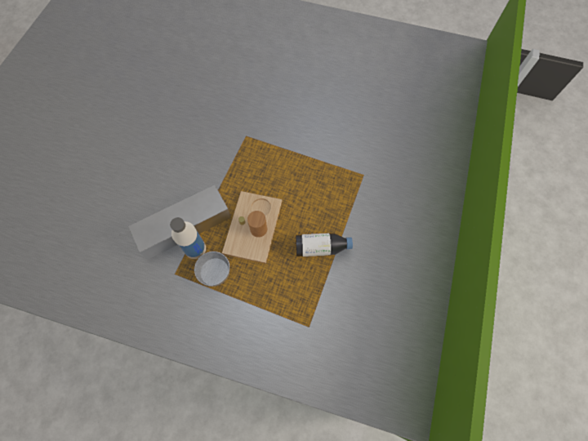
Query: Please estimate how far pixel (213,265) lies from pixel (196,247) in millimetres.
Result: ~73 mm.
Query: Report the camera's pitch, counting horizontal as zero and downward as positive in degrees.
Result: ~67 degrees.
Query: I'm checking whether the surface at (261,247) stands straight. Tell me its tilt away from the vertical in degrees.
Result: ~90 degrees.
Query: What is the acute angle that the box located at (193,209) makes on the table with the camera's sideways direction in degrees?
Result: ~30 degrees.
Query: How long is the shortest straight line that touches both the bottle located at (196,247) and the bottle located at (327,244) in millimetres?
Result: ~226 mm.
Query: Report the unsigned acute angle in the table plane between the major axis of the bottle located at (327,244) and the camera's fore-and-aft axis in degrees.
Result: ~87 degrees.
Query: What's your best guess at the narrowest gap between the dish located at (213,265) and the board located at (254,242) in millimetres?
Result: ~10 mm.
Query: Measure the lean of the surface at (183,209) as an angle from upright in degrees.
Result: ~90 degrees.
